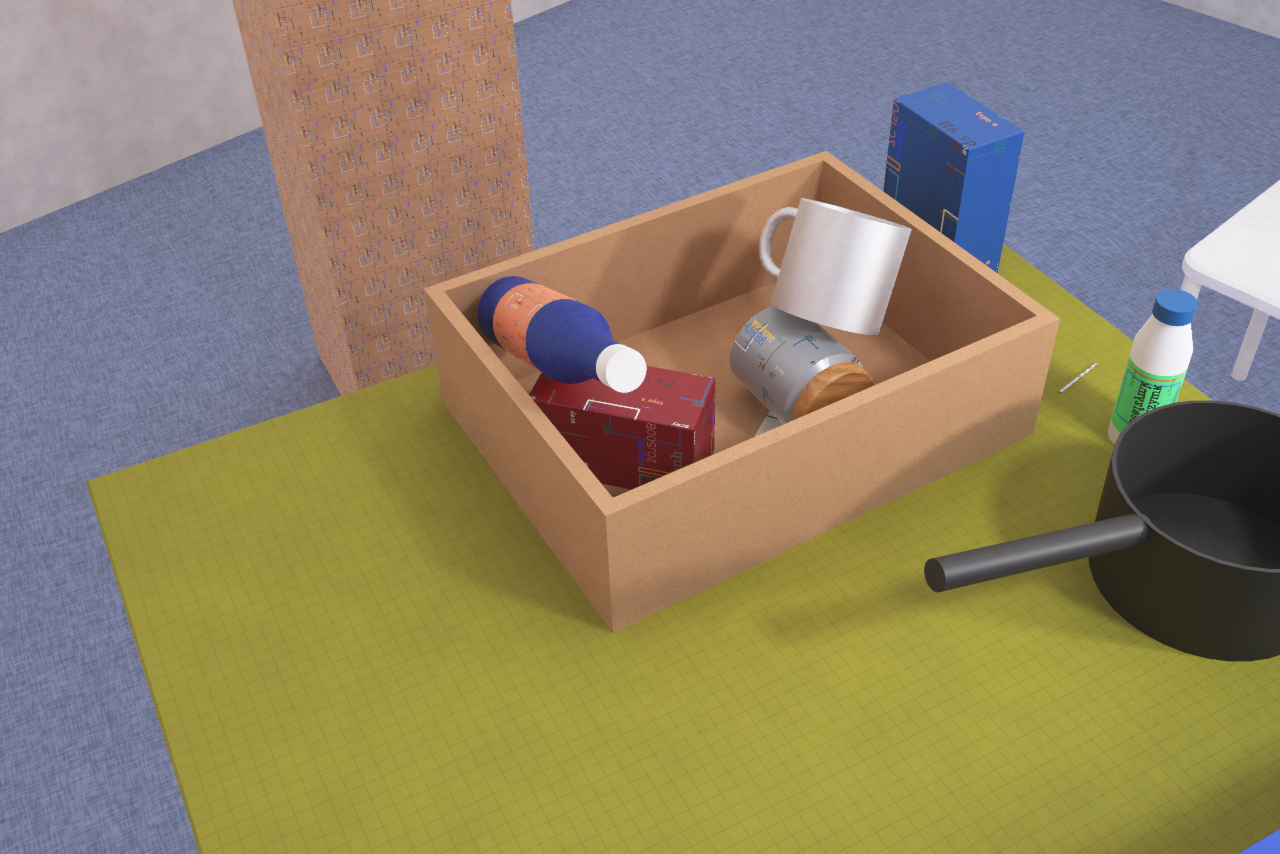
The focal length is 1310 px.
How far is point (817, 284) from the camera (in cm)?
102.0
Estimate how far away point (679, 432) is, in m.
0.986
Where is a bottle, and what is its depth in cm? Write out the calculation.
Pixel: (1156, 359)
Endpoints: (1128, 361), (1183, 377)
Span in pixels = √((1183 − 1128)² + (377 − 361)²) = 57 px
True span ≈ 4.2 cm
Depth = focal length × true span ÷ span in pixels = 1310 × 4.2 ÷ 57 = 96.5 cm
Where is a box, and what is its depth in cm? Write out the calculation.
Pixel: (954, 167)
Endpoints: (887, 161), (1013, 185)
Span in pixels = √((1013 − 887)² + (185 − 161)²) = 128 px
True span ≈ 11.9 cm
Depth = focal length × true span ÷ span in pixels = 1310 × 11.9 ÷ 128 = 121.8 cm
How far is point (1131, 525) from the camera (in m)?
0.875
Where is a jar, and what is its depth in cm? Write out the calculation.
Pixel: (794, 364)
Endpoints: (761, 402), (829, 334)
Span in pixels = √((829 − 761)² + (402 − 334)²) = 96 px
True span ≈ 7.7 cm
Depth = focal length × true span ÷ span in pixels = 1310 × 7.7 ÷ 96 = 105.1 cm
